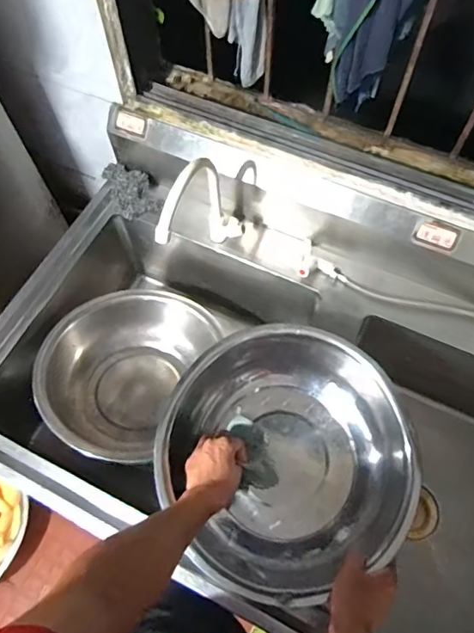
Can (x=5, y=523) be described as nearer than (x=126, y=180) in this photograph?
No

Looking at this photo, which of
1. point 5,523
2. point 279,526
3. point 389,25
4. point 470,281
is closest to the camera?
point 389,25

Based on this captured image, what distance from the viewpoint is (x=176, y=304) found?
40.10 inches

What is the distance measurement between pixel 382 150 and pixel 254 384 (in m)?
0.515

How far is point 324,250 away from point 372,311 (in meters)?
0.158

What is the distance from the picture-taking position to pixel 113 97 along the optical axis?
982mm

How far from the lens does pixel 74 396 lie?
3.307ft

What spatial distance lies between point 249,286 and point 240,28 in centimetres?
54.1

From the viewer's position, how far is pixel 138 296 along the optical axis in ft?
3.405

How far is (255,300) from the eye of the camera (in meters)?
1.151

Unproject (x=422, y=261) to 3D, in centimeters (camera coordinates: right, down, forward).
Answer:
(38.7, -11.5, 100.1)

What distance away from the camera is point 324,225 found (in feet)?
3.278

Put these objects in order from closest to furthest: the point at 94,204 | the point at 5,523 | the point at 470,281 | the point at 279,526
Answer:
the point at 279,526, the point at 470,281, the point at 94,204, the point at 5,523

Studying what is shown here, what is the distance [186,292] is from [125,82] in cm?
55.0

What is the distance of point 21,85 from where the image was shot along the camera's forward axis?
105.0cm

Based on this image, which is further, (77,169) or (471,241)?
(77,169)

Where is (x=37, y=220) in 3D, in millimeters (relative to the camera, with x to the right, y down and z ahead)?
(-522, -252, 1260)

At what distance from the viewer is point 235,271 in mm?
1128

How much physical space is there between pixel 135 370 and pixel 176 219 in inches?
14.41

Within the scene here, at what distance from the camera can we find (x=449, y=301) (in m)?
0.970

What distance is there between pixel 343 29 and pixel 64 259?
70.5 cm

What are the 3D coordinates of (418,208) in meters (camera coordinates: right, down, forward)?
(0.327, -0.195, 0.855)
